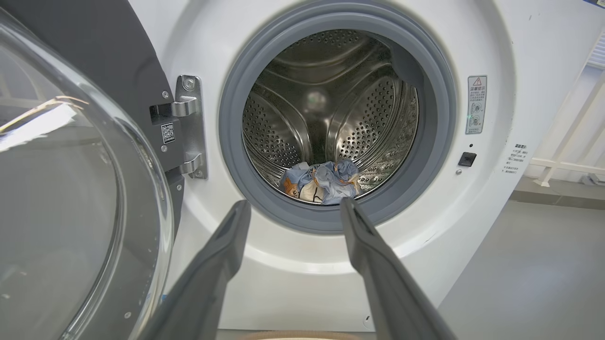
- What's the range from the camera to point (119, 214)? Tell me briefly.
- 0.18 metres or so.
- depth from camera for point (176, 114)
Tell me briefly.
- Looks like 0.24 metres.
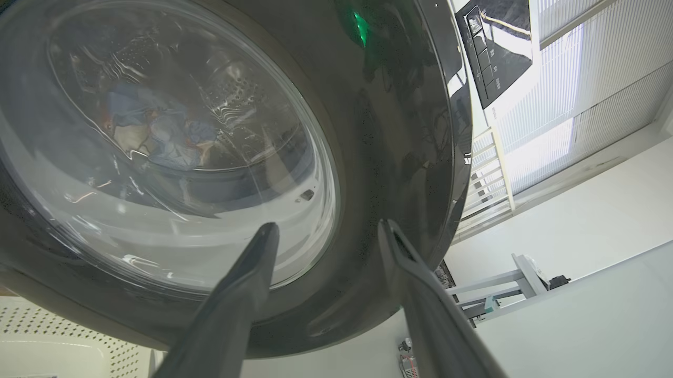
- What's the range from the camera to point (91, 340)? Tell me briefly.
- 0.42 metres or so.
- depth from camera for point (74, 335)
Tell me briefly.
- Looks like 0.40 metres.
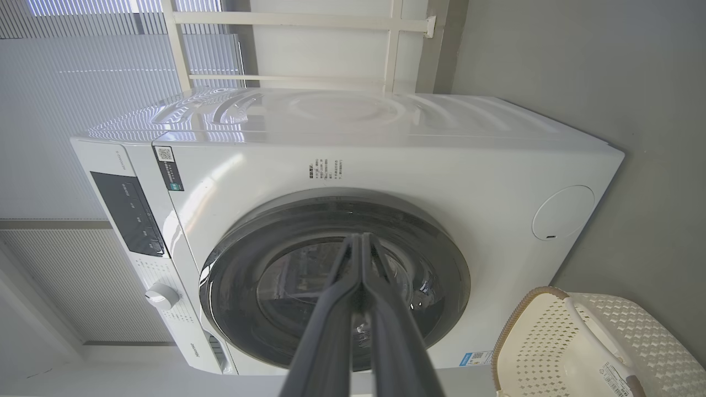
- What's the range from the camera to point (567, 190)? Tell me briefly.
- 0.39 metres or so.
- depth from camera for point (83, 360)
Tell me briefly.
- Looks like 1.47 metres.
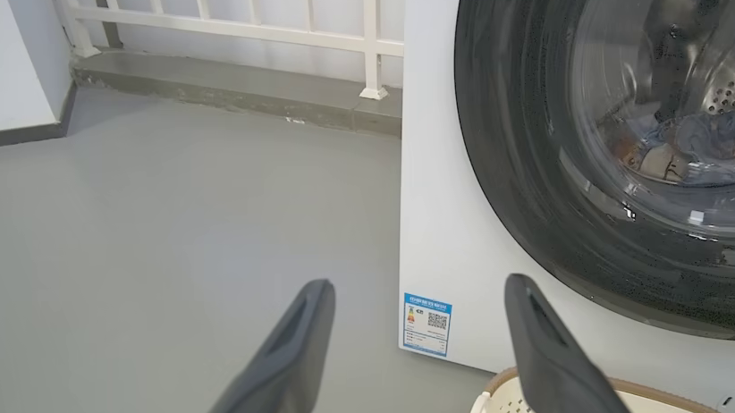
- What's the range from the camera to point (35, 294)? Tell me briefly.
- 0.80 metres or so.
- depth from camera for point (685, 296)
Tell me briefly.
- Looks like 0.36 metres.
